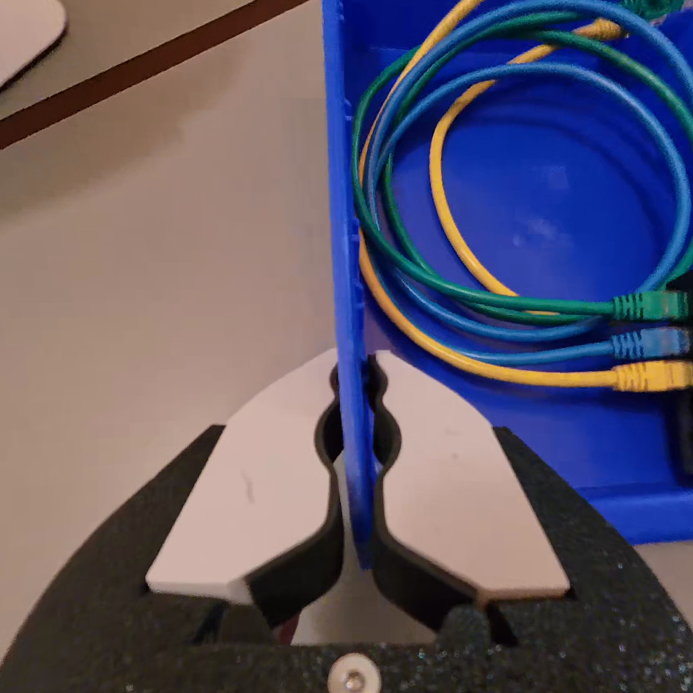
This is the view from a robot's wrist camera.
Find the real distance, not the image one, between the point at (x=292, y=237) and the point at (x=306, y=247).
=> 10 millimetres
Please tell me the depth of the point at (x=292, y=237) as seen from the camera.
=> 245 millimetres
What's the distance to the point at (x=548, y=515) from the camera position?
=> 70 millimetres
